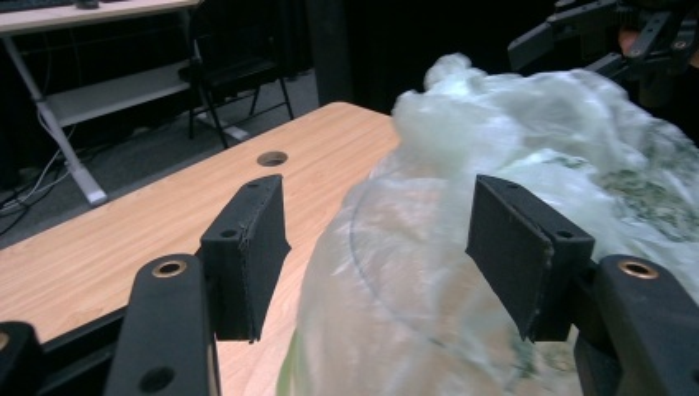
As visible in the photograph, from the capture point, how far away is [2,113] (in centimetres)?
160.0

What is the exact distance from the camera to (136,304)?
5.9 centimetres

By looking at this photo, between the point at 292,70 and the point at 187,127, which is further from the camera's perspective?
the point at 292,70

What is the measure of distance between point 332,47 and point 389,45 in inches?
10.81

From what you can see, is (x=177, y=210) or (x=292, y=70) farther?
(x=292, y=70)

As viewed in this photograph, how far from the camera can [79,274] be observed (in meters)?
0.39

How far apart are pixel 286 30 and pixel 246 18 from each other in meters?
0.48

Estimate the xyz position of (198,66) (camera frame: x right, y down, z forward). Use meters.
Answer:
(-0.707, -0.615, 1.665)

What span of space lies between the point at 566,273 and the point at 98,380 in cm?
9.1

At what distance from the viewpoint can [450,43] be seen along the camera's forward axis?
116.9cm

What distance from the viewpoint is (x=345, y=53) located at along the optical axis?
1471 millimetres

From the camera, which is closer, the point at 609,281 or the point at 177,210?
the point at 609,281

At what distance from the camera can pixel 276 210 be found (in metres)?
0.10

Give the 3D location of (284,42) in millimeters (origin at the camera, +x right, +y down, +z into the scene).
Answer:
(-443, -1058, 2417)

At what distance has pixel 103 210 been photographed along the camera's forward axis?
1.572 ft

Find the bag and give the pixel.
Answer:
(429, 273)

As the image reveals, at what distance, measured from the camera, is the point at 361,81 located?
155.0 cm

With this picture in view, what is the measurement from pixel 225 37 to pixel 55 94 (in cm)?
83.8
